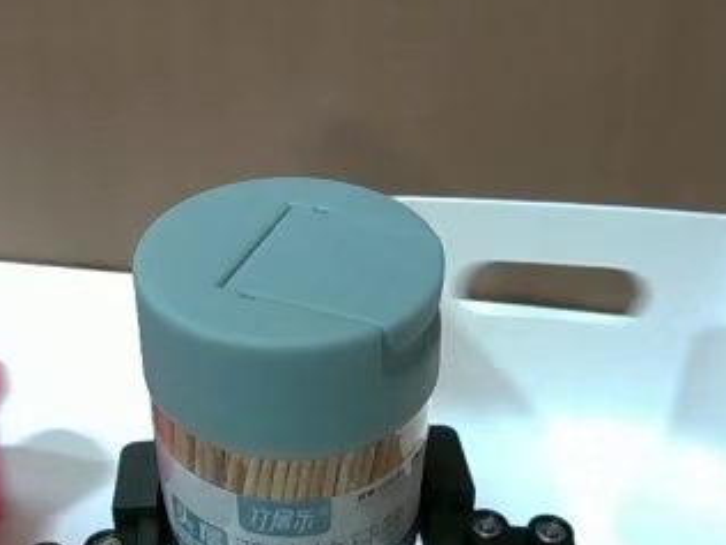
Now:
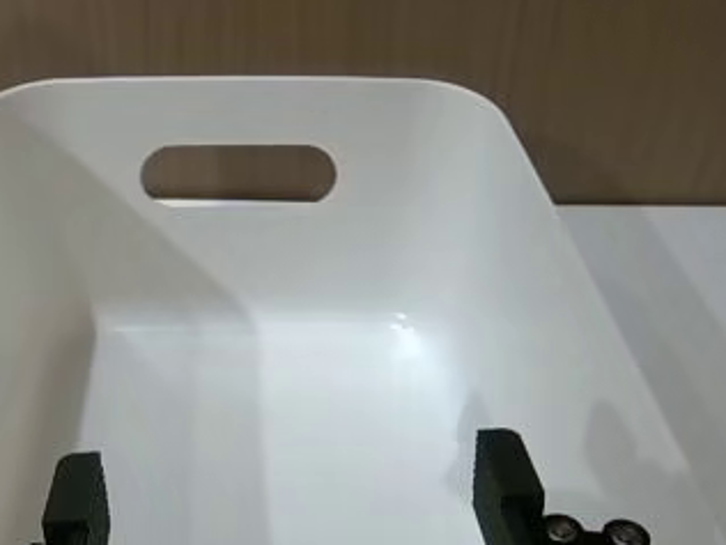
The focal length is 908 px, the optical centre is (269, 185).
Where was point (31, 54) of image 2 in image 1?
[341, 159]
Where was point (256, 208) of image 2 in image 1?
[563, 320]
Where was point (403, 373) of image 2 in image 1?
[701, 490]
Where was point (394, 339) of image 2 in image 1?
[688, 455]
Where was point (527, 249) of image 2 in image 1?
out of view
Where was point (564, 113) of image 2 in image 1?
out of view
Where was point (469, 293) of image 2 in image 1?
out of view
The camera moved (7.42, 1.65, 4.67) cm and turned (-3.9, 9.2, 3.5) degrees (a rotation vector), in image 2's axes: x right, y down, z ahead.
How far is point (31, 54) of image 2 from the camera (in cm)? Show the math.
Match in image 1: (341, 159)
Lens distortion: small
Corrected for the turn = (341, 159) rotated by (3.9, -9.2, -3.5) degrees = (191, 97)
Shift in x = 191 - 31 = 160 px
Pixels from centre = 191 - 269 = -78 px
Depth = (focal length * move right - pixels from centre * move ahead) / shift = (908 * 7.42 - (-78) * 4.67) / 160 = (6737.36 - (-364.26)) / 160 = 7101.62 / 160 = 44.4 cm
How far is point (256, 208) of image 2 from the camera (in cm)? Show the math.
Match in image 1: (563, 320)
Lens distortion: small
Corrected for the turn = (563, 320) rotated by (3.9, -9.2, -3.5) degrees = (413, 240)
Shift in x = 413 - 256 = 157 px
Pixels from centre = 413 - 269 = 144 px
Depth = (focal length * move right - pixels from centre * move ahead) / shift = (908 * 7.42 - 144 * 4.67) / 157 = (6737.36 - 672.48) / 157 = 6064.88 / 157 = 38.6 cm
